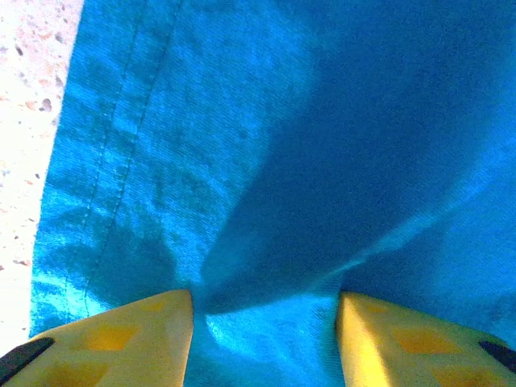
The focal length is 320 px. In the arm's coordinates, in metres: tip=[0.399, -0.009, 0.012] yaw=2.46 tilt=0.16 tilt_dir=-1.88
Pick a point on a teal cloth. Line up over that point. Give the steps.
Teal cloth: at (264, 156)
Going straight down, the gripper lands at: (262, 308)
Gap right in the image ≈ 0.000 m
Gap up in the image ≈ 0.045 m
Image right, in the arm's axes = (cos(yaw), sin(yaw)) = (cos(2.46), sin(2.46)) = (-0.777, 0.630)
Image up, in the arm's axes = (-sin(yaw), cos(yaw)) = (-0.630, -0.777)
Move = gap right × image right + gap up × image up = 0.000 × (-0.777, 0.630) + 0.045 × (-0.630, -0.777) = (-0.028, -0.035) m
Target = tip + move = (0.399, -0.009) + (-0.028, -0.035) = (0.371, -0.044) m
Length of the move = √((-0.028)² + (-0.035)²) = 0.045 m
Lined up before the move (within 0.02 m)? 0.045 ≥ 0.02, so no
